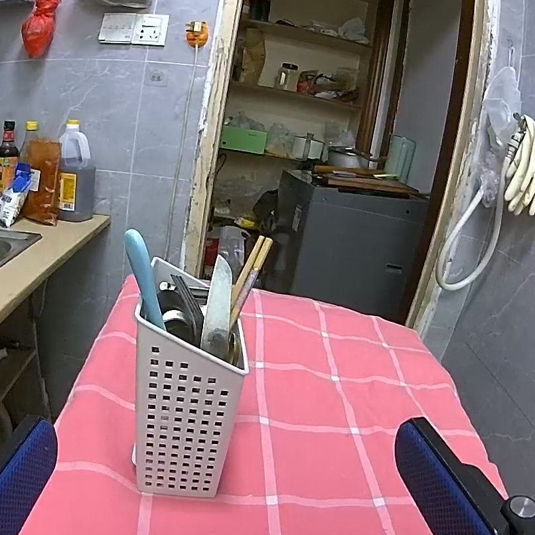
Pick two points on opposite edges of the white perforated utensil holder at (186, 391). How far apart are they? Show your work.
Physical size ≈ 7.1 cm
Edges: (135, 398), (238, 398)
Size in pixels = 238 - 135 = 103 px
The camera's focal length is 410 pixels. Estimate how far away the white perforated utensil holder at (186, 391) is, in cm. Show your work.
Depth = focal length · physical size / size in pixels = 410 · 7.1 / 103 = 28.3 cm
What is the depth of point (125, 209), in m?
1.04
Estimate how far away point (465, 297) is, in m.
1.09
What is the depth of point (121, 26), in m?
0.82
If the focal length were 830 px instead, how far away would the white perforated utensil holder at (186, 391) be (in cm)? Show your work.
Depth = focal length · physical size / size in pixels = 830 · 7.1 / 103 = 57.2 cm
